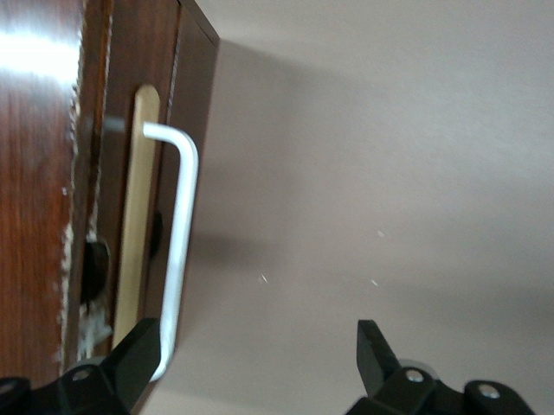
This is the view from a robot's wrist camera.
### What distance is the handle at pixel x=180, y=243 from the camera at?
203 millimeters

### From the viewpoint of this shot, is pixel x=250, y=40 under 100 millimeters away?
No

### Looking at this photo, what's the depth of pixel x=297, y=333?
385 millimeters

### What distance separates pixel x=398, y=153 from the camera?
342 millimeters

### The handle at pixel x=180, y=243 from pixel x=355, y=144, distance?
214 millimeters

